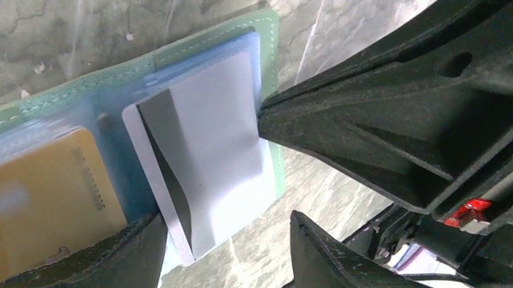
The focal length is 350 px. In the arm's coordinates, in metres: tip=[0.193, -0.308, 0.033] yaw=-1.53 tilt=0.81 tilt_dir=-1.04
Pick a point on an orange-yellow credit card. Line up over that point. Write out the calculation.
Orange-yellow credit card: pixel (31, 211)
Going straight down, the gripper lands at: (208, 202)
Error right in the image ≈ -0.067 m
Error up in the image ≈ 0.031 m (measured parallel to the ground, though from here the point appears below the landing spot)
Image right, in the arm's axes = (cos(yaw), sin(yaw)) = (cos(-1.53), sin(-1.53)) = (0.041, -0.999)
Image up, in the arm's axes = (-sin(yaw), cos(yaw)) = (0.999, 0.041)
Move = error right * image right + error up * image up = -0.067 * (0.041, -0.999) + 0.031 * (0.999, 0.041) = (0.028, 0.068) m
Target = tip + move = (0.193, -0.308) + (0.028, 0.068) = (0.221, -0.240) m
Length of the move = sqrt(0.028^2 + 0.068^2) = 0.074 m
Lined up to begin with (within 0.02 m)? 0.074 >= 0.02, so no
